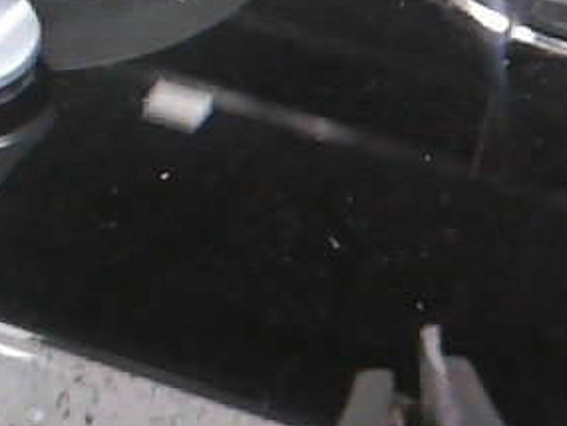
depth of the surface at (24, 40) (centimeters): 29.9
farther from camera (the surface at (249, 126) vs the surface at (496, 363)): surface at (249, 126)
the surface at (108, 243) camera range (centimeters): 27.4
camera range to the surface at (514, 102) (centimeters): 30.5
the surface at (538, 411) observed depth (centimeters): 24.2
the surface at (369, 4) camera distance (centimeters): 33.3
